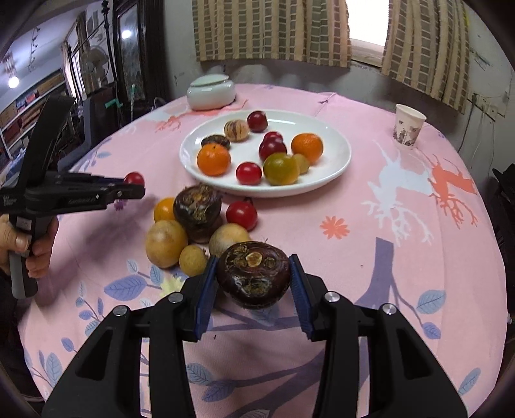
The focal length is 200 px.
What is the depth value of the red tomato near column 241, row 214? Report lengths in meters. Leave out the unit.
0.194

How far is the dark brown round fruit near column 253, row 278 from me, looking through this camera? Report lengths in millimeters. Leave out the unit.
99

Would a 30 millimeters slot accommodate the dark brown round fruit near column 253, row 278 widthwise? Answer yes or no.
No.

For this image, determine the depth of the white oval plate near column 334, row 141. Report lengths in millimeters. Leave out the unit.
291

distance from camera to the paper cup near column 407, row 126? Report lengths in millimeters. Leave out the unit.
281

